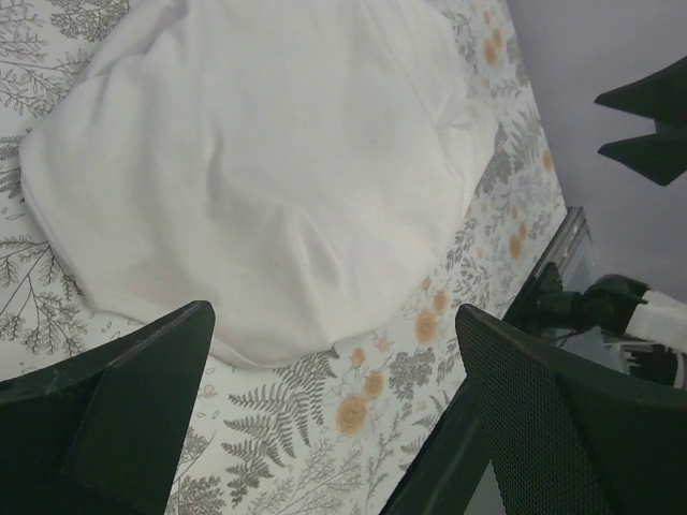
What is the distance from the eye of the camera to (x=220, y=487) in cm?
32.8

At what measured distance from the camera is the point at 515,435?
0.099 metres

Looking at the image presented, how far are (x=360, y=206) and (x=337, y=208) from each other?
0.104ft

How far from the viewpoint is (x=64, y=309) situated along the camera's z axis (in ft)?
0.866

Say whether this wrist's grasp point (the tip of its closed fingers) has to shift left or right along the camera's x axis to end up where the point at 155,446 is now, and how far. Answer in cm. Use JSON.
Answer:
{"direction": "left", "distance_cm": 4.4}

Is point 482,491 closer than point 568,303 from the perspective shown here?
Yes

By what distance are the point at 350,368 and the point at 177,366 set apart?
321mm

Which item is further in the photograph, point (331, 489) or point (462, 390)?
point (462, 390)

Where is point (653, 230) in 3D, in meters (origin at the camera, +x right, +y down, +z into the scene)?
(0.614, -0.060, 0.802)

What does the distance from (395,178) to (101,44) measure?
1.006ft

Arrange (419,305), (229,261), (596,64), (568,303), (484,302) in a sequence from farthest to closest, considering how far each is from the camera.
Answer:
(596,64) → (568,303) → (484,302) → (419,305) → (229,261)

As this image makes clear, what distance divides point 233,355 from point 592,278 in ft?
2.796

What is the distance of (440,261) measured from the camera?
0.535m

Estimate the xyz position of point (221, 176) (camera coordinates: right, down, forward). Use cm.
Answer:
(-9.1, -6.8, 33.9)

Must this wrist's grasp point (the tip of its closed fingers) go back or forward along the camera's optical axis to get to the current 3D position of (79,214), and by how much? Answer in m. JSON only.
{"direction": "forward", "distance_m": 0.122}

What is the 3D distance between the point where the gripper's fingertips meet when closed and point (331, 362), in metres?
0.270

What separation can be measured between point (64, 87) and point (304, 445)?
336 mm

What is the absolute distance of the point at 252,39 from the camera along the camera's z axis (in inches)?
14.24

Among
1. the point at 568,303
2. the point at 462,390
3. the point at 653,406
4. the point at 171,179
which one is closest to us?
the point at 653,406

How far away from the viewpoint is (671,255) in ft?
2.646

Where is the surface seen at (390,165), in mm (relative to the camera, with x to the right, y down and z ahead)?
(62, -108, 476)

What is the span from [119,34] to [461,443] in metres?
0.569

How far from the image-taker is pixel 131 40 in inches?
11.64

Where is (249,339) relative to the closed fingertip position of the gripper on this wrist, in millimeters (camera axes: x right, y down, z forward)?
(-69, 46, 196)

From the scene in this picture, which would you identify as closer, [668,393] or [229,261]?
[668,393]

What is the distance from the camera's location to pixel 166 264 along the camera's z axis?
307 millimetres

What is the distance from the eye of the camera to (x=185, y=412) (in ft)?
0.411
